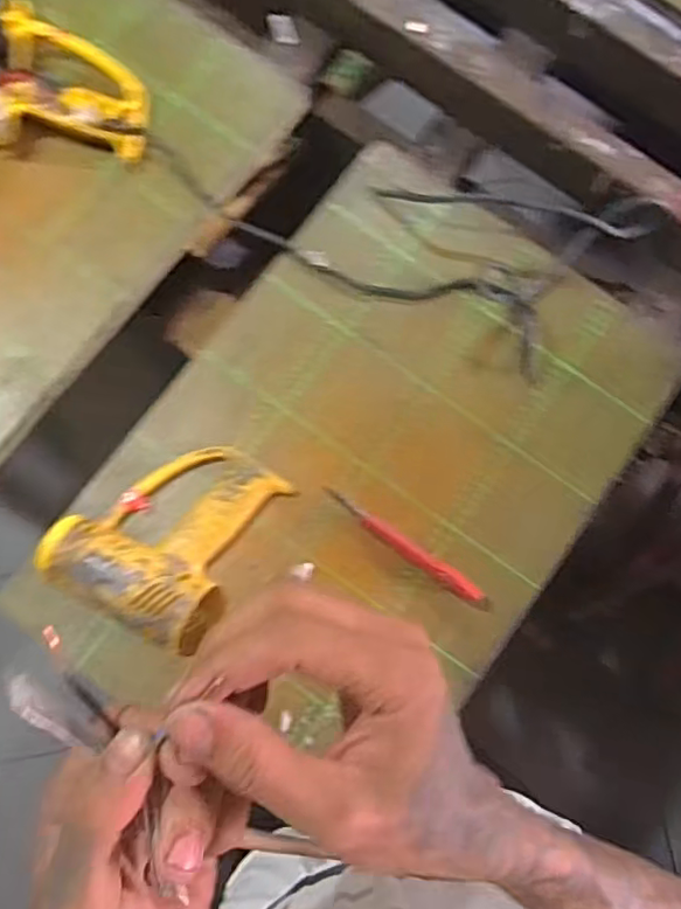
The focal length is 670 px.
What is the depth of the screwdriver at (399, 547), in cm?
62.2
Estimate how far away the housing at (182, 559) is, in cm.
60.8
